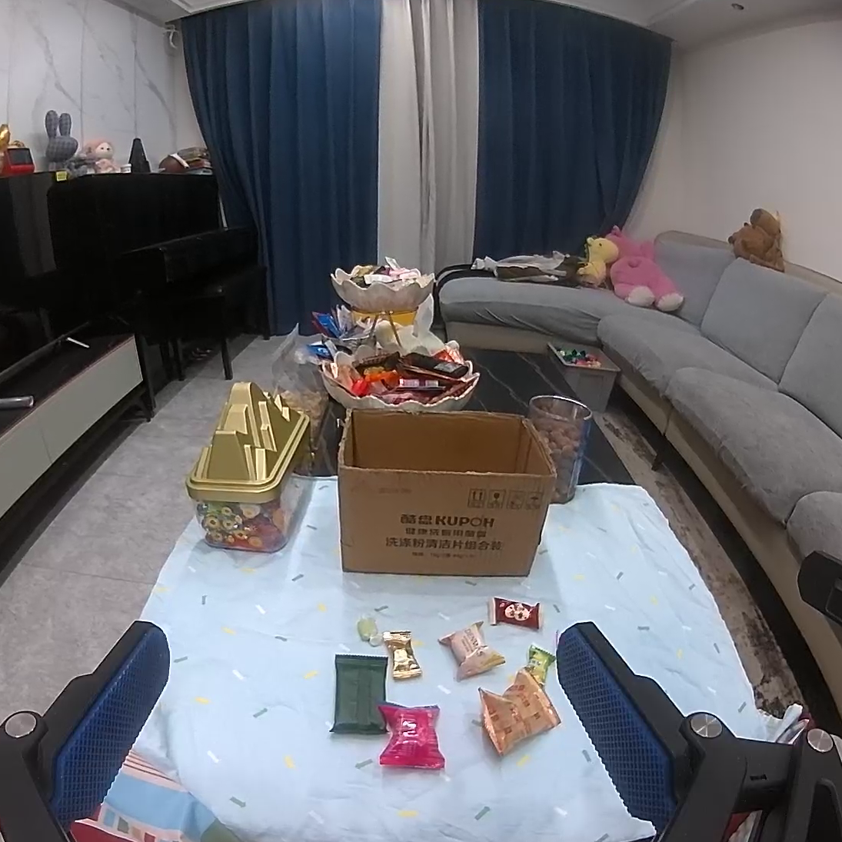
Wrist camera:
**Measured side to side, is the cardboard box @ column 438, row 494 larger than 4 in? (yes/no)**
Yes

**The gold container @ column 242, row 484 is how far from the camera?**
The depth is 21.7 in.

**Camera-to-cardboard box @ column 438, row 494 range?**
The depth is 19.3 in.

